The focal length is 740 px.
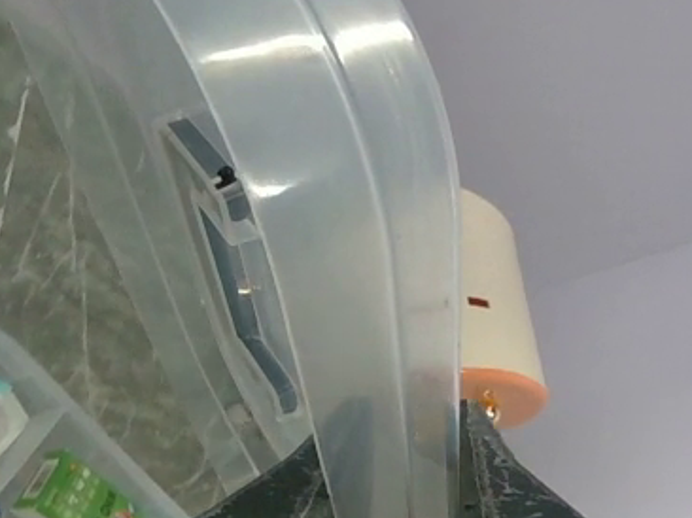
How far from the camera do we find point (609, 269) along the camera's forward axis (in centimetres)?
96.8

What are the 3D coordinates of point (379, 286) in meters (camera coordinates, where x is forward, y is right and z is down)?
(0.121, 0.006, 0.005)

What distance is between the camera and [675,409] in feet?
2.75

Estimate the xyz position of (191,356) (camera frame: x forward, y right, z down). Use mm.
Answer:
(656, -131, 85)

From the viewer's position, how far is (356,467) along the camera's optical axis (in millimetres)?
111

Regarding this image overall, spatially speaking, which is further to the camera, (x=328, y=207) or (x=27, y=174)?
(x=27, y=174)

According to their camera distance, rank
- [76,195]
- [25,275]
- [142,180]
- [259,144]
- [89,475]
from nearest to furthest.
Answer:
1. [259,144]
2. [89,475]
3. [25,275]
4. [76,195]
5. [142,180]

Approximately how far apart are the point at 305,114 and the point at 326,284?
0.03 metres

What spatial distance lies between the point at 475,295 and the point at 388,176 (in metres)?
0.46

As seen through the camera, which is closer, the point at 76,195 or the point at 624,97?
the point at 76,195

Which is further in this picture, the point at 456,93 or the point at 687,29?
the point at 456,93

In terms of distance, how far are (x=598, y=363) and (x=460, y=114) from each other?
1.311 ft

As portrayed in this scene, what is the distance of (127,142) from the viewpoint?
677 millimetres

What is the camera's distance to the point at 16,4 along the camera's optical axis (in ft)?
2.03

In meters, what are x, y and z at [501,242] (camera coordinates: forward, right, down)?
(0.631, 0.135, -0.014)

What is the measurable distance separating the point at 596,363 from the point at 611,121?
340 millimetres

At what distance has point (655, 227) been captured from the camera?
2.921 feet

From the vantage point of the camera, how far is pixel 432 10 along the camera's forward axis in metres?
0.62

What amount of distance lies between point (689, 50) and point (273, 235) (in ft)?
2.13

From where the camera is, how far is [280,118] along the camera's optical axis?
11.4 cm

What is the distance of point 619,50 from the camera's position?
25.61 inches

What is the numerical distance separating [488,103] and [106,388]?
423mm

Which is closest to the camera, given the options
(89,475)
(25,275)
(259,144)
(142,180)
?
(259,144)
